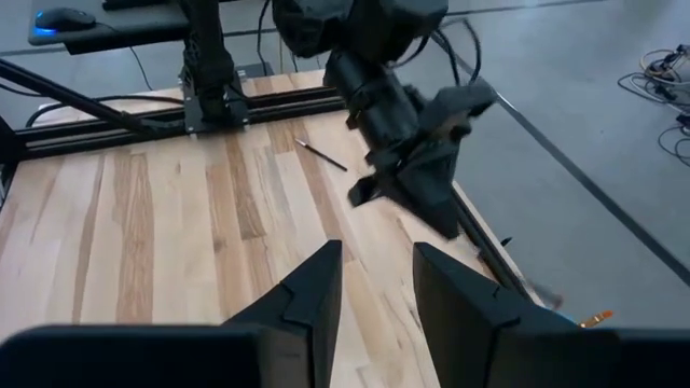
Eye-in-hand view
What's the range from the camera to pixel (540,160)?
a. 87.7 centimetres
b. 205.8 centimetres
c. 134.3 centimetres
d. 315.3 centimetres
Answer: b
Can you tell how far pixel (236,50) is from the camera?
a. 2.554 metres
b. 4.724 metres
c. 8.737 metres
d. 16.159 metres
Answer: a
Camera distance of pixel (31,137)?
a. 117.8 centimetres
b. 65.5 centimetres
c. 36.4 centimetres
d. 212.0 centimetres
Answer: b
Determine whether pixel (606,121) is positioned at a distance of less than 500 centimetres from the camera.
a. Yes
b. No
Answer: a
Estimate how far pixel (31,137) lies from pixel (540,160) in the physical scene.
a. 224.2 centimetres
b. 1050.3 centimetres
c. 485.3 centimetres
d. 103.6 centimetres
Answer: a
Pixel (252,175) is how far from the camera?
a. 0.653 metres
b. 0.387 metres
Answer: a
